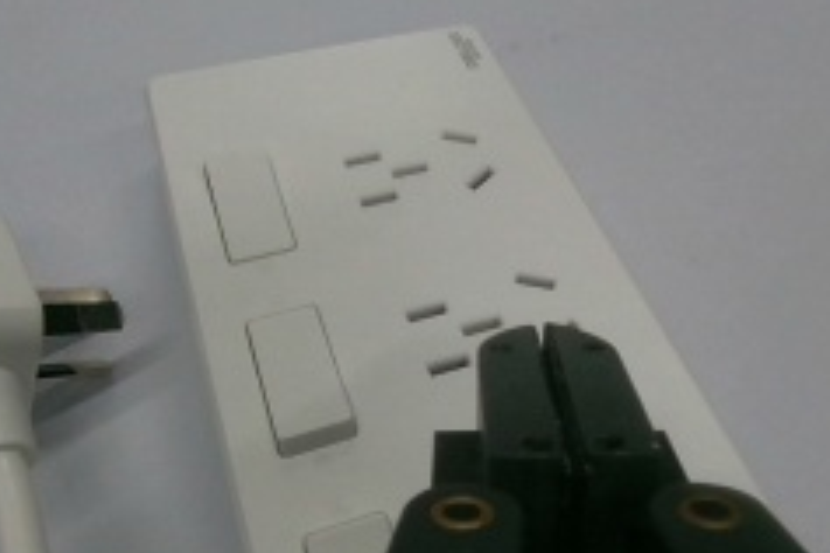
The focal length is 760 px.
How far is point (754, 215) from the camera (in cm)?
20.1
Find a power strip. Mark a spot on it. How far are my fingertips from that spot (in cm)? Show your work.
Where the fingertips would meet: pixel (527, 397), depth ≈ 11.4 cm
Power strip: pixel (386, 229), depth ≈ 15.8 cm
Forward = object depth − fingertip depth = 15.8 − 11.4 = 4.4 cm
Right of the fingertips ≈ -2.5 cm
Down from the fingertips ≈ -3.2 cm
Total distance = √(forward² + right² + down²) = √(4.4² + (-2.5)² + (-3.2)²) = 6.0 cm
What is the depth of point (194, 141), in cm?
16.9
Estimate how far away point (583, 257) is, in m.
0.158
